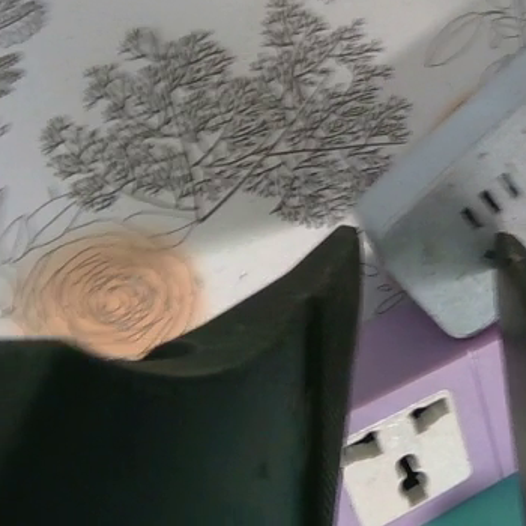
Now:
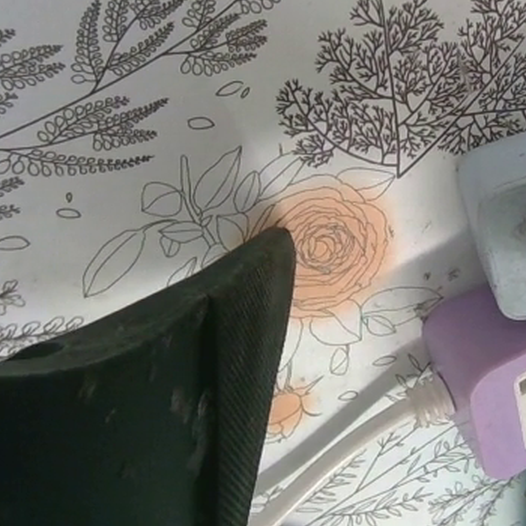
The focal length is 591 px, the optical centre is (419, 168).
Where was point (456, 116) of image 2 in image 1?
[260, 156]
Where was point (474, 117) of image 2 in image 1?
[282, 158]
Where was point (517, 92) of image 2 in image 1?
[331, 130]
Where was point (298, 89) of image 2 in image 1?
[64, 128]
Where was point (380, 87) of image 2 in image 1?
[165, 126]
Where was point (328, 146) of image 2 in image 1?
[108, 189]
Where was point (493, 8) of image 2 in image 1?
[288, 41]
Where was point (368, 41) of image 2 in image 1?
[144, 77]
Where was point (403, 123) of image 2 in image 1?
[197, 164]
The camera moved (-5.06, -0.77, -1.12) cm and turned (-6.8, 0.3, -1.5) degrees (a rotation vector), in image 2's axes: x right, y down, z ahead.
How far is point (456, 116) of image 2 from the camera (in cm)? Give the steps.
Match in image 1: (260, 156)
Lens distortion: small
Corrected for the turn = (260, 156) rotated by (6.8, -0.3, 1.5) degrees = (256, 81)
Parallax in x = 256 - 456 = -200 px
Pixels from centre = 256 - 419 = -163 px
Depth = (focal length * move right - pixels from centre * move ahead) / parallax = (591 * (-5.06) - (-163) * (-1.12)) / (-200) = (-2990.46 - 182.56) / (-200) = -3173.02 / (-200) = 15.9 cm
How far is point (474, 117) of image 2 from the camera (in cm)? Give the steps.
Match in image 1: (282, 158)
Lens distortion: small
Corrected for the turn = (282, 158) rotated by (6.8, -0.3, 1.5) degrees = (279, 84)
Parallax in x = 279 - 474 = -195 px
Pixels from centre = 279 - 419 = -140 px
Depth = (focal length * move right - pixels from centre * move ahead) / parallax = (591 * (-5.06) - (-140) * (-1.12)) / (-195) = (-2990.46 - 156.8) / (-195) = -3147.26 / (-195) = 16.1 cm
